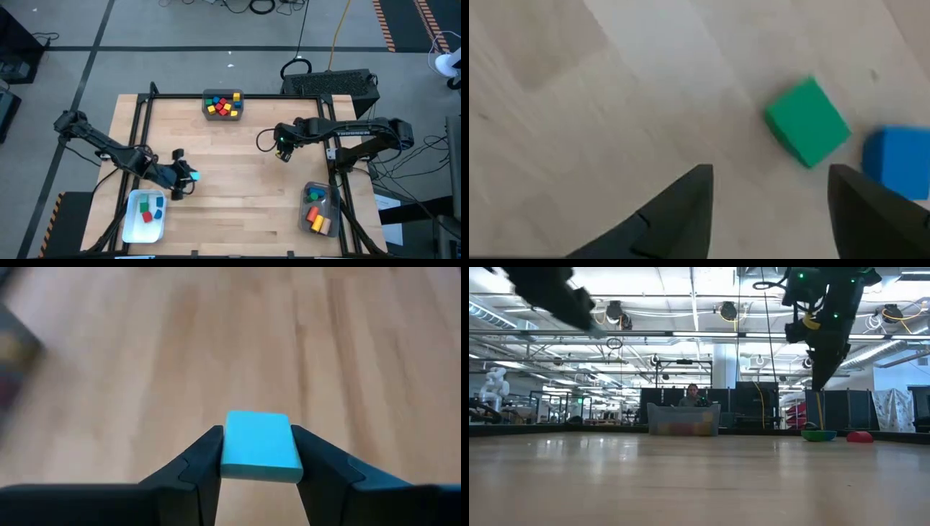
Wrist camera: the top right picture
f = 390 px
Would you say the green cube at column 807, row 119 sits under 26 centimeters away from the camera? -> Yes
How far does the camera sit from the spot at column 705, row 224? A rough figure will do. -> 9 centimeters
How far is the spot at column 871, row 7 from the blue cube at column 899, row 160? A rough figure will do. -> 9 centimeters
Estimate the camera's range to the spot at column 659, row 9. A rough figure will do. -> 20 centimeters
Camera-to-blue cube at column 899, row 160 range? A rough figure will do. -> 19 centimeters
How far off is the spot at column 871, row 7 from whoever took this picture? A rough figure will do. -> 21 centimeters
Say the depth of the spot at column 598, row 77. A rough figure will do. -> 20 centimeters
